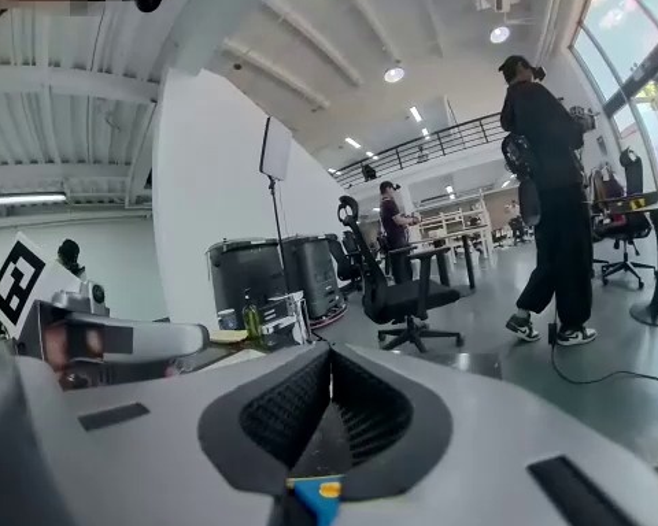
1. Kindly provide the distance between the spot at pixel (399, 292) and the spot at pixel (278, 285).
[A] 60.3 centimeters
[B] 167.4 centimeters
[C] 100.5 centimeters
C
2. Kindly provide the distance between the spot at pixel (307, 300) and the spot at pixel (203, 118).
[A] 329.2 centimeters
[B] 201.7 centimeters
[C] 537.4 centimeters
B
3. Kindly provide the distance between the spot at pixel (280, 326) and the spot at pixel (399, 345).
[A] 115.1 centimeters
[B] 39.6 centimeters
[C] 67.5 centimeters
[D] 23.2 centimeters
A
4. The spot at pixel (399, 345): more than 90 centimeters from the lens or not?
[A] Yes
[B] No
A
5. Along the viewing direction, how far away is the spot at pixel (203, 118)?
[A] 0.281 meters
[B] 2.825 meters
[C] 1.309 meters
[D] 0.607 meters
C
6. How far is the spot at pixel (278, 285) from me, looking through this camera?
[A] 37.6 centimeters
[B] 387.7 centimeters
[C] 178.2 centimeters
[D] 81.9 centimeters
C
